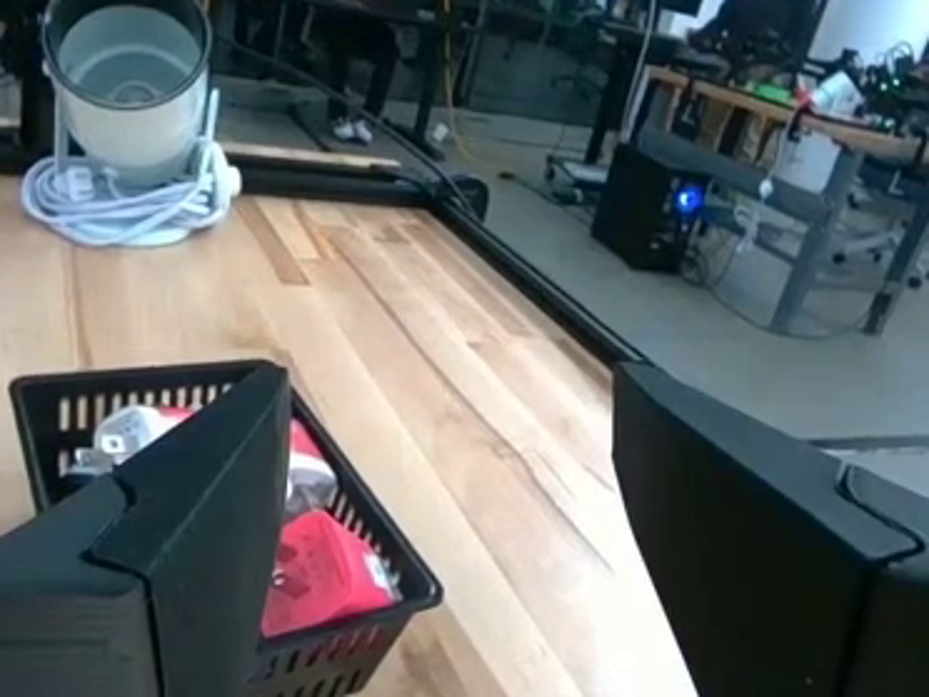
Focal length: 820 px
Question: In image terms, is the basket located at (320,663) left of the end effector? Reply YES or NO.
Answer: YES

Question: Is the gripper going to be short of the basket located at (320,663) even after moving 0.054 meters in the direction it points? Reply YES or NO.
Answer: YES

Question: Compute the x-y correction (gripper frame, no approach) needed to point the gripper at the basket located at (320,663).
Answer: left: 0.033 meters / down: 0.147 meters

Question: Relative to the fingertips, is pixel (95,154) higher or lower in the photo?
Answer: higher

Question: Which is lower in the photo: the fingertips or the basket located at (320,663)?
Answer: the basket located at (320,663)

